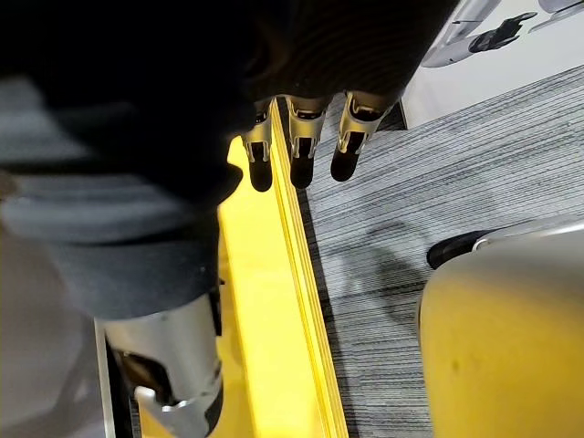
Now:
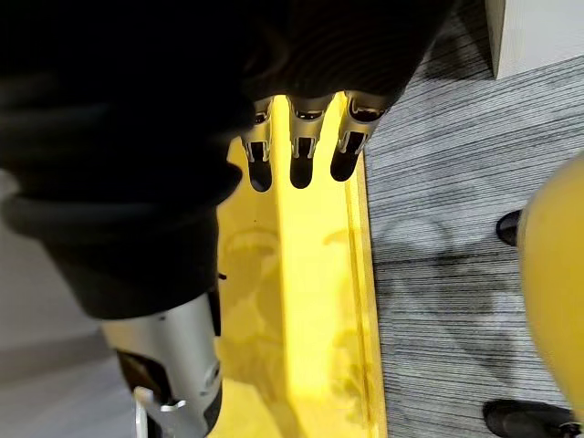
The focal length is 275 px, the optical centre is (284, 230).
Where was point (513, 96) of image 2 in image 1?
[423, 142]
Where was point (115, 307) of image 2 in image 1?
on the gripper
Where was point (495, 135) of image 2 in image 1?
[412, 177]
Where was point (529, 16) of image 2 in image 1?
[419, 84]
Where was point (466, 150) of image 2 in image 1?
[393, 190]
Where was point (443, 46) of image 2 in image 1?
hidden
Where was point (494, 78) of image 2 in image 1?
[406, 128]
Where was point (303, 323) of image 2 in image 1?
[263, 375]
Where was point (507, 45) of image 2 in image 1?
[408, 105]
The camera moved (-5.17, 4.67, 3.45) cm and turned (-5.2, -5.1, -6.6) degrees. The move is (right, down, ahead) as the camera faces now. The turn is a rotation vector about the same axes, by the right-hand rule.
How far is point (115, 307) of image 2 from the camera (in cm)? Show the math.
Same point in image 1: it moves with the camera, so can't triangulate
Depth by eye ≈ 6.1 cm
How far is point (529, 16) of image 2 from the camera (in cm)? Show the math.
Same point in image 1: (419, 84)
Lens distortion: too large to triangulate
Depth by eye ≈ 35.3 cm
